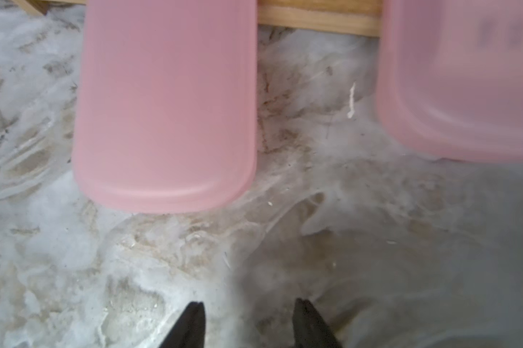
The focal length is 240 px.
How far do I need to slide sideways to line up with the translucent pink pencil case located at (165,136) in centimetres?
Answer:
That's 3.3 cm left.
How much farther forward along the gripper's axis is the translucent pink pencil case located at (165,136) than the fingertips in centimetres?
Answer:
It's 2.6 cm.
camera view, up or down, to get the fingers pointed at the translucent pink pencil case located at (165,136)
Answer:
Move up in the image.
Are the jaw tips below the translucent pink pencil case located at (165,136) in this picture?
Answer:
Yes.
